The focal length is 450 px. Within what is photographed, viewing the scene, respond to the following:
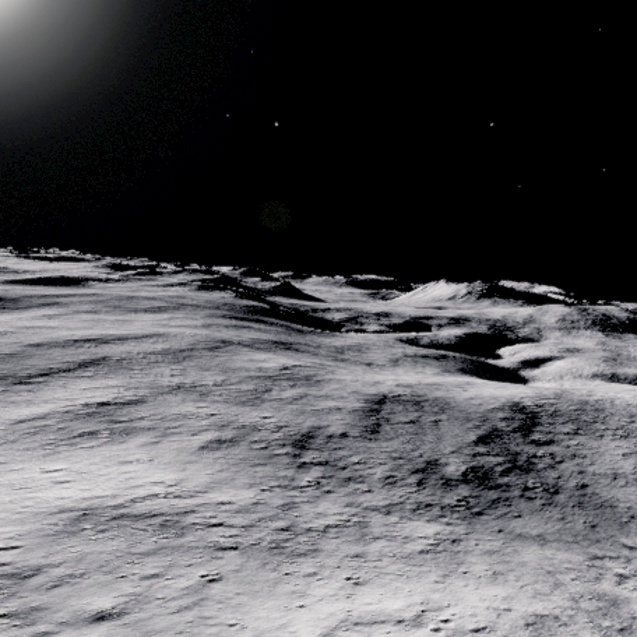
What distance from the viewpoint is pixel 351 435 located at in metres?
45.3

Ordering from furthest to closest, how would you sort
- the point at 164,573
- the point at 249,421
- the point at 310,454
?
the point at 249,421 > the point at 310,454 > the point at 164,573

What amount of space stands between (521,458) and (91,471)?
121ft

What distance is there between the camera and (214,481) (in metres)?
32.7

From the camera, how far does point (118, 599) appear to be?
746 inches

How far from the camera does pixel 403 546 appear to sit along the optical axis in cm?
2644

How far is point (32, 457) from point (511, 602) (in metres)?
35.1

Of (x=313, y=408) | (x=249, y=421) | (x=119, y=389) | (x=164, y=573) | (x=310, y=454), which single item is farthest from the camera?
(x=119, y=389)

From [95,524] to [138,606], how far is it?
789 centimetres

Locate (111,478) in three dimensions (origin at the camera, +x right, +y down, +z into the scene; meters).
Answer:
(-13.64, 10.73, 32.29)

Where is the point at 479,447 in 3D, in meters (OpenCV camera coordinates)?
(16.51, 13.13, 44.57)

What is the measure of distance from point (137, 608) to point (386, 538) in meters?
14.2

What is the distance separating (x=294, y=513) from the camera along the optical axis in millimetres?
28947

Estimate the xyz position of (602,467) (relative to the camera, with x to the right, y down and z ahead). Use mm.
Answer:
(27767, 14568, 41832)

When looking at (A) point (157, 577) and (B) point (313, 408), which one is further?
(B) point (313, 408)

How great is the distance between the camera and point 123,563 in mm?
21524

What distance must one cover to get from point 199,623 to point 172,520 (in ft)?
29.8

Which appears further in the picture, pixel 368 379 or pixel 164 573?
pixel 368 379

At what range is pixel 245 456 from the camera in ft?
126

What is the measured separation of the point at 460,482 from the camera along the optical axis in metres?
37.0

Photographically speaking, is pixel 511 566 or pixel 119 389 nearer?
pixel 511 566

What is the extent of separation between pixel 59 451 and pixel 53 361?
37088 mm

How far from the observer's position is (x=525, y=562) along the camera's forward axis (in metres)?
26.6
